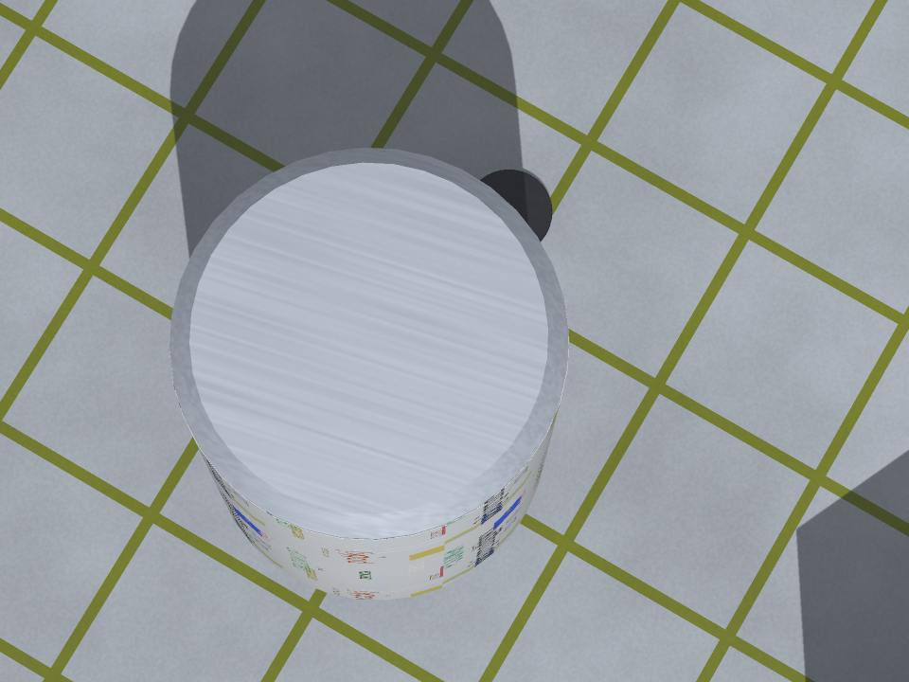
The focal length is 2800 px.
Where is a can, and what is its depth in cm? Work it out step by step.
Position in the image: (371, 368)
Edges: (202, 455), (557, 282)
Span in pixels = √((557 − 202)² + (455 − 282)²) = 395 px
Actual span ≈ 7.3 cm
Distance from the camera = focal length × actual span ÷ span in pixels = 2800 × 7.3 ÷ 395 = 51.7 cm
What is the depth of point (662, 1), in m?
0.64
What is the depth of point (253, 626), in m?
0.61
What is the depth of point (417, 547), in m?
0.53
